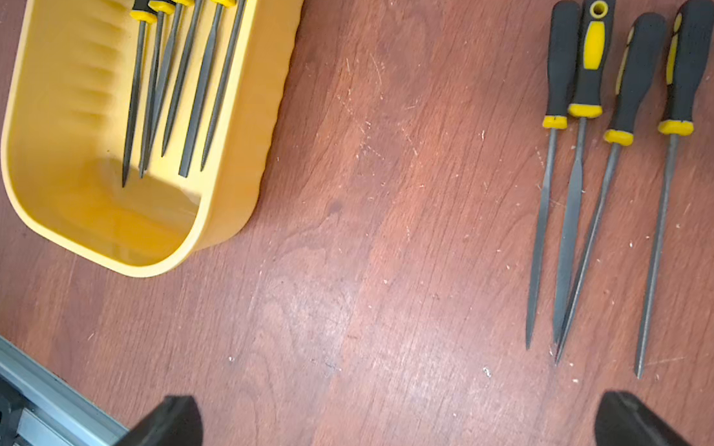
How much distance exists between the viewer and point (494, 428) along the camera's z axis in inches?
9.91

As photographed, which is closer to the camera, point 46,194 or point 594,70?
point 594,70

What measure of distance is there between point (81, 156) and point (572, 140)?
1.096 feet

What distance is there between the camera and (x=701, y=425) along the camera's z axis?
8.33 inches

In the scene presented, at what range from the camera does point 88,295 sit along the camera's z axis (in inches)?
14.50

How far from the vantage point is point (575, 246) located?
22.6 centimetres

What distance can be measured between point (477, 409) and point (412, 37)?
0.675ft

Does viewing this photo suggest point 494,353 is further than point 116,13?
No

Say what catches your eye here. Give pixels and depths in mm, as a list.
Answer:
- yellow storage box [69, 76]: 313 mm

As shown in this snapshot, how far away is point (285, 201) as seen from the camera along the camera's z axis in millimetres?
293

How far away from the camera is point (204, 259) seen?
323 mm

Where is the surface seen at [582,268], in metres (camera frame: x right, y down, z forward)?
(0.120, 0.022, 0.223)

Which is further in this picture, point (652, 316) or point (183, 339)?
point (183, 339)

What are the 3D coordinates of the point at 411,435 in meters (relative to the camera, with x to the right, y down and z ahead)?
(0.034, 0.117, 0.272)

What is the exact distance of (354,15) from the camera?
26.4 cm

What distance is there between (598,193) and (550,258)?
41 millimetres

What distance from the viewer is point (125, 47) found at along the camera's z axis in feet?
1.085

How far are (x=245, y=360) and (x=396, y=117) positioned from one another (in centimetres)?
18.4
